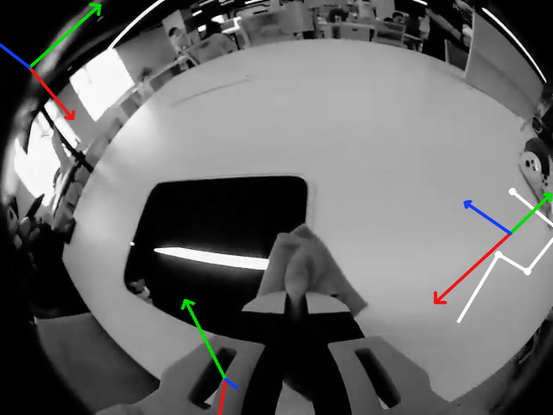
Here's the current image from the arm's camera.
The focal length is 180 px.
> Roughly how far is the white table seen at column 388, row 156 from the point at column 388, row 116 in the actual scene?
Roughly 9.4 cm in a straight line.
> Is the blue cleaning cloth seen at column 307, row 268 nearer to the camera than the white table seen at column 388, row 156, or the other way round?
I'd say the blue cleaning cloth.
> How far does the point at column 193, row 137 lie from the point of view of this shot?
Looks like 26.8 cm.
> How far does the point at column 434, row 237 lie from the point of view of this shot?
13.0 cm from the camera.
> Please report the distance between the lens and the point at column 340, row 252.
14.3 cm.
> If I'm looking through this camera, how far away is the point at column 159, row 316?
It's 13.3 cm away.
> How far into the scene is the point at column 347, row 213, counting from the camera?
15.8 cm, roughly.
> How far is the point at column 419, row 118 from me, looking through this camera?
20.9 cm or so.
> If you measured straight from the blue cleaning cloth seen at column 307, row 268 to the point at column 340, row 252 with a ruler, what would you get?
Approximately 4.1 cm.
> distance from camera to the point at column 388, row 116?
Roughly 21.7 cm.
